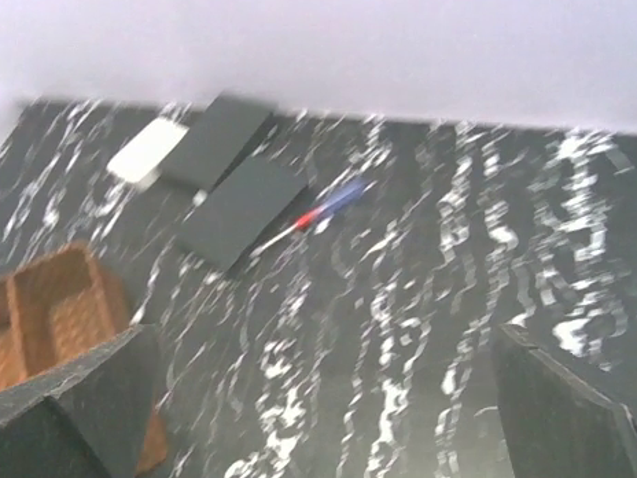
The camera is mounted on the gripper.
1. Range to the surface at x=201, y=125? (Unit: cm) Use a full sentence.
The depth of the surface at x=201, y=125 is 85.5 cm.
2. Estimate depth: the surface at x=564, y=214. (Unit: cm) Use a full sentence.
The surface at x=564, y=214 has a depth from the camera of 67.1 cm.
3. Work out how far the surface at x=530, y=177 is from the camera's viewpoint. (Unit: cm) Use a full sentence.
The camera is separated from the surface at x=530, y=177 by 71.2 cm.
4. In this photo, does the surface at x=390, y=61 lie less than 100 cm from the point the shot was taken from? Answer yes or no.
yes
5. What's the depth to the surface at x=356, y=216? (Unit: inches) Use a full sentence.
The camera is separated from the surface at x=356, y=216 by 28.7 in.
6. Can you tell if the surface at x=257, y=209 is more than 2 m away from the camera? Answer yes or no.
no
